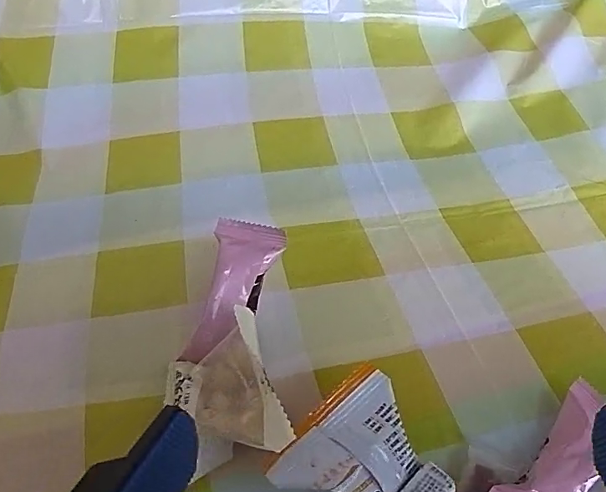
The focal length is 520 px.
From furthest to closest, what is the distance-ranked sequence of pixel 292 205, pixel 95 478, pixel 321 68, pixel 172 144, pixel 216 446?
1. pixel 321 68
2. pixel 172 144
3. pixel 292 205
4. pixel 216 446
5. pixel 95 478

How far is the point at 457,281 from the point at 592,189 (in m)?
0.16

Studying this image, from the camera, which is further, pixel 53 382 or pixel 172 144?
pixel 172 144

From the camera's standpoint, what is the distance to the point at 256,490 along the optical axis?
0.646 feet

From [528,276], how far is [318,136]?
190mm

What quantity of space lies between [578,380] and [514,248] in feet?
0.39

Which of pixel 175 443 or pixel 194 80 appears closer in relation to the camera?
pixel 175 443

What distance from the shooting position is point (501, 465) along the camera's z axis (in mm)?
197

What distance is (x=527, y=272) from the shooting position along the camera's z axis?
0.30m

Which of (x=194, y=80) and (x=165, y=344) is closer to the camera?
(x=165, y=344)

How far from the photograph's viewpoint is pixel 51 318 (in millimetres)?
267

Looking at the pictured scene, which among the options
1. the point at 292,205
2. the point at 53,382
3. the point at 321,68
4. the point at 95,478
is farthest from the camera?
the point at 321,68

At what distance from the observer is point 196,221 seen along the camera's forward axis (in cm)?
33.1

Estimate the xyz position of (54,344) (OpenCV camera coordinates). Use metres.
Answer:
(-0.137, 0.051, 0.253)

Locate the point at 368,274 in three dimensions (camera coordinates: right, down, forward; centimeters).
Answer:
(3.8, 1.6, 29.6)

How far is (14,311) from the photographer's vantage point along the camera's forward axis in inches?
10.57

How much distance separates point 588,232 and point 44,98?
1.425 feet

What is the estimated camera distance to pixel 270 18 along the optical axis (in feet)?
1.44

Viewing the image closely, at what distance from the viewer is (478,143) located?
15.58 inches

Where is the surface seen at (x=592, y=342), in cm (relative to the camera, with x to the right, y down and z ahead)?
(16.3, 5.4, 25.6)

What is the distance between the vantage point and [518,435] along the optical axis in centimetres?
21.3

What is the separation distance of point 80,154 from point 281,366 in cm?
24.0

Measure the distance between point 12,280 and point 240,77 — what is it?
0.24 meters
